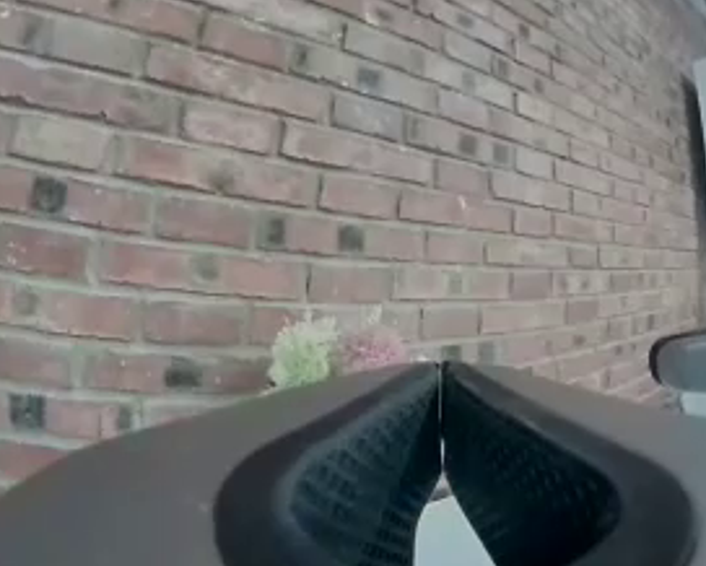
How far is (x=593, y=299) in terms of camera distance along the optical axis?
2.643 feet

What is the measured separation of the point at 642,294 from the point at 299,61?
1.030 metres

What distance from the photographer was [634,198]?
0.881 metres

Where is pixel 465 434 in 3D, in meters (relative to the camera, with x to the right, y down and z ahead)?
(0.027, 0.039, 0.098)

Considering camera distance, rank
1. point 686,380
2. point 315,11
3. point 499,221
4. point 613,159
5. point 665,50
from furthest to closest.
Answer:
point 665,50 → point 613,159 → point 499,221 → point 315,11 → point 686,380

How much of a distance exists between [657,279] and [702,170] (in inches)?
25.96

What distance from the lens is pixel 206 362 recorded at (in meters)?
0.489

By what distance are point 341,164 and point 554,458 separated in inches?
20.09

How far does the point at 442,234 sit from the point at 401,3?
15.76 inches

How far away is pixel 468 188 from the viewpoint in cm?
63.1

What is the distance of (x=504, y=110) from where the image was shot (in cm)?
65.5

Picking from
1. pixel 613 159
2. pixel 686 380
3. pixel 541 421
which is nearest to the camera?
pixel 541 421

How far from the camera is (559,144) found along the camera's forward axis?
72.8 centimetres

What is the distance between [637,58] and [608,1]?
0.213 meters

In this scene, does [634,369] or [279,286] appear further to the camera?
[634,369]

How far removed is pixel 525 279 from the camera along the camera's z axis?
70.5 centimetres

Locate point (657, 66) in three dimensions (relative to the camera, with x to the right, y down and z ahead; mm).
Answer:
(1054, -712, 954)

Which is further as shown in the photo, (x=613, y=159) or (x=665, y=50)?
(x=665, y=50)

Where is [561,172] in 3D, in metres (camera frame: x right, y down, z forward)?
(0.446, -0.223, 0.738)

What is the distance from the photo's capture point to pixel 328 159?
524 mm

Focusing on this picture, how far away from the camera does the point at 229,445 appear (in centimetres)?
7.3

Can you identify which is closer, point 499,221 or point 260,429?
point 260,429

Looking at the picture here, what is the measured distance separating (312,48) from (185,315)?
0.391 meters
